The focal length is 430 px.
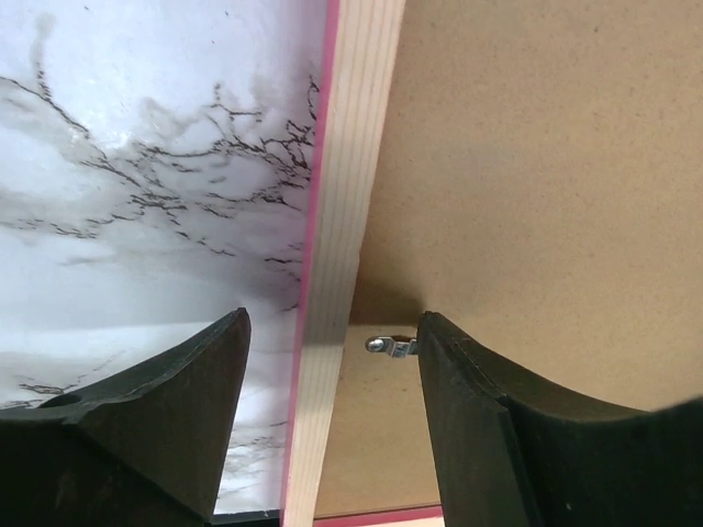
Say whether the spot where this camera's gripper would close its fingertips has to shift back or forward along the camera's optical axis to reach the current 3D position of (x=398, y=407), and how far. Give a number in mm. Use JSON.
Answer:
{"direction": "forward", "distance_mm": 45}

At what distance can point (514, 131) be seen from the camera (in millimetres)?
129

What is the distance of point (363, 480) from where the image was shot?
0.733 feet

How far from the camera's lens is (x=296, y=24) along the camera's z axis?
107mm

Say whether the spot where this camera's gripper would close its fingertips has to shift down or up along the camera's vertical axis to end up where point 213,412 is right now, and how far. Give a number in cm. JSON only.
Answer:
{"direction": "down", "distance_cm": 1.8}

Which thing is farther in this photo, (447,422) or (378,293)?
(378,293)

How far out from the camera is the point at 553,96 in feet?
0.410

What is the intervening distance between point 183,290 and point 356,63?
0.297ft

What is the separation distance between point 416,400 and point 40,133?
0.548ft

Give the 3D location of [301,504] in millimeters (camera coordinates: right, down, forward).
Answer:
(-27, 119, 215)

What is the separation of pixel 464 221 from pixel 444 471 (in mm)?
77

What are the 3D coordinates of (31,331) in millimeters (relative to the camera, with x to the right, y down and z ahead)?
(-109, 21, 143)

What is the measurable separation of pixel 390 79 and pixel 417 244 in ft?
0.180

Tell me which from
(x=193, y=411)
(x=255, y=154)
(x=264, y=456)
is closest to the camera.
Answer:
(x=193, y=411)

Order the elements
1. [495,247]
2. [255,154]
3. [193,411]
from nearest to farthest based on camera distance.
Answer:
1. [193,411]
2. [255,154]
3. [495,247]

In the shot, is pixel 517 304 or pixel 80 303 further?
pixel 517 304

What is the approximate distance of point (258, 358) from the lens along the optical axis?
0.168m

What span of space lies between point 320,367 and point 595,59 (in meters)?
0.132

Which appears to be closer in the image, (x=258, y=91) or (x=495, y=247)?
(x=258, y=91)

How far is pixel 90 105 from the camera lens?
109 mm

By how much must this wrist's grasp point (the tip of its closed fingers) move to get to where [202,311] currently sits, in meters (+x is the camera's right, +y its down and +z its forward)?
(-0.047, -0.004, 0.002)

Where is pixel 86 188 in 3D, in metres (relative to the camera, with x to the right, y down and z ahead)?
(-0.076, -0.023, 0.120)

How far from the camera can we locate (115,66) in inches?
4.13

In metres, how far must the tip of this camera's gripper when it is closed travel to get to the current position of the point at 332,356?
0.017

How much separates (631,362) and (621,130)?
4.85 inches

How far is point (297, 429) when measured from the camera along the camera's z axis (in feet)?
0.587

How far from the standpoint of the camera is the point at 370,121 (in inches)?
4.55
